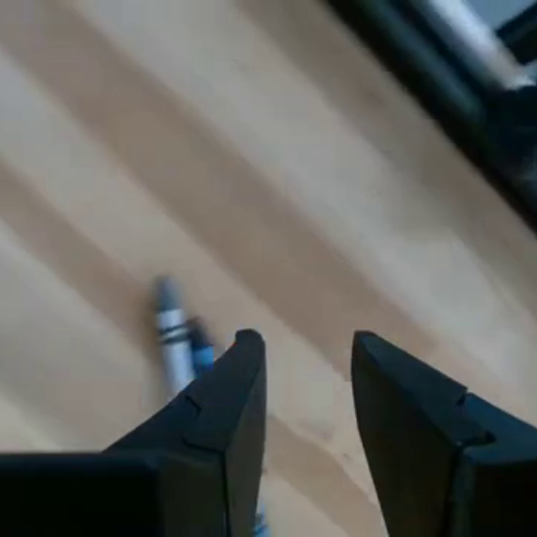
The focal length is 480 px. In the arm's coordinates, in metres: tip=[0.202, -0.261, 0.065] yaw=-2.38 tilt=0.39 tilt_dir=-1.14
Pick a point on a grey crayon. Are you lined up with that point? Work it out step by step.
Grey crayon: pixel (175, 337)
Spot straight below the gripper: (272, 320)
Gap right in the image: about -0.036 m
Gap up in the image: about -0.006 m
Image right, in the arm's axes = (cos(yaw), sin(yaw)) = (cos(-2.38), sin(-2.38)) = (-0.724, -0.690)
Image up, in the arm's axes = (-sin(yaw), cos(yaw)) = (0.690, -0.724)
Move = gap right * image right + gap up * image up = -0.036 * (-0.724, -0.690) + (-0.006) * (0.690, -0.724) = (0.022, 0.029) m
New position = tip + move = (0.202, -0.261) + (0.022, 0.029) = (0.224, -0.232) m
Distance to move = sqrt(0.022^2 + 0.029^2) = 0.036 m
Lined up (within 0.02 m)? 0.036 >= 0.02, so no
